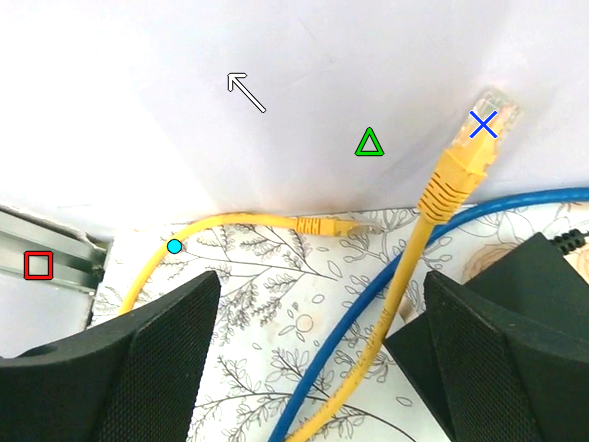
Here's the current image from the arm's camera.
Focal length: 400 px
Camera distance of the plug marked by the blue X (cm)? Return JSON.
{"value_cm": 10.9}
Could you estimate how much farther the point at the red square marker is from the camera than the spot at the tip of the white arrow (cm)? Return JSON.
{"value_cm": 14.4}
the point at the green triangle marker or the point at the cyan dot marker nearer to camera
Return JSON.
{"value": "point at the green triangle marker"}
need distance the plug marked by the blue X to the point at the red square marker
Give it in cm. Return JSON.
{"value_cm": 27.3}
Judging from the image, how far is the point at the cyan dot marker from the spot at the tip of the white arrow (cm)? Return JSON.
{"value_cm": 14.6}
